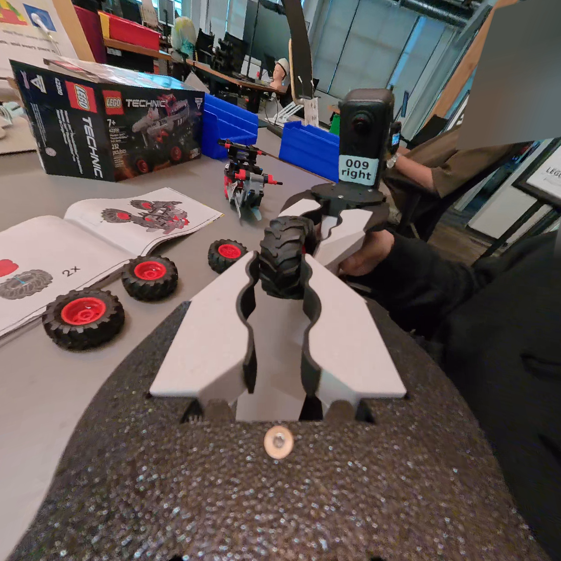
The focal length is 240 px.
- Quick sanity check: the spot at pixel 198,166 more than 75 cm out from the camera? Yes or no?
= No
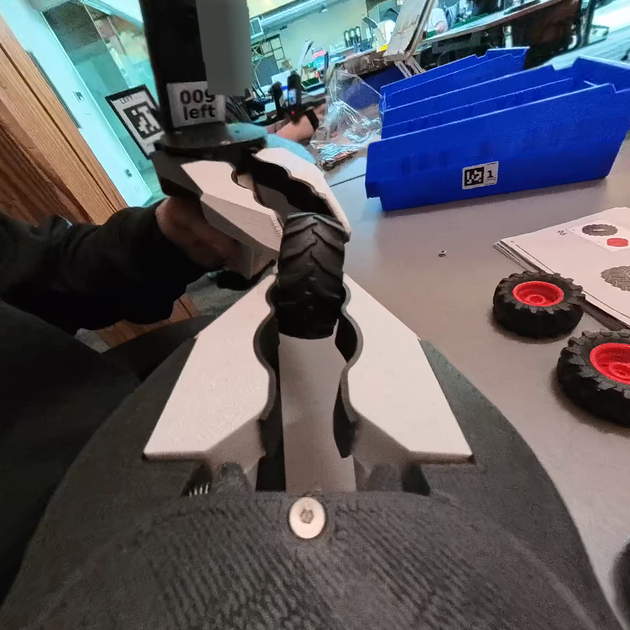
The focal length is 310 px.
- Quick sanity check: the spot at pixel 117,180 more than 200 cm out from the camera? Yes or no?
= Yes
